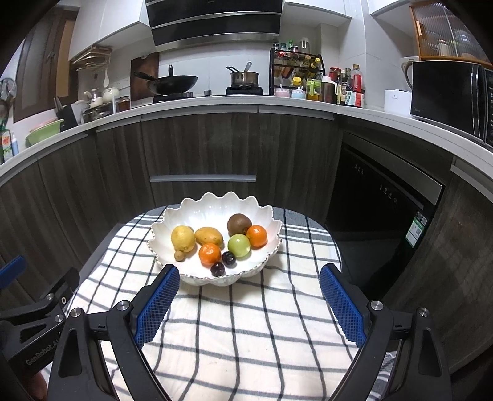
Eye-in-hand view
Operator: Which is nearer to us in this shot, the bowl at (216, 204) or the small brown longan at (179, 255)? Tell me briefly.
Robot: The small brown longan is the nearer one.
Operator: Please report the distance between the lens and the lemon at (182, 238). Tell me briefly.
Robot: That's 38.0 cm.
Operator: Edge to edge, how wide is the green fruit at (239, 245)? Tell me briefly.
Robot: Around 5.2 cm across.
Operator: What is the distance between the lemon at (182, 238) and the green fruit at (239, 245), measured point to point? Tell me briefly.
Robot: approx 11.9 cm
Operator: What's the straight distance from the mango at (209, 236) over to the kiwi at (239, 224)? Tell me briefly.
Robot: Looks like 7.2 cm.
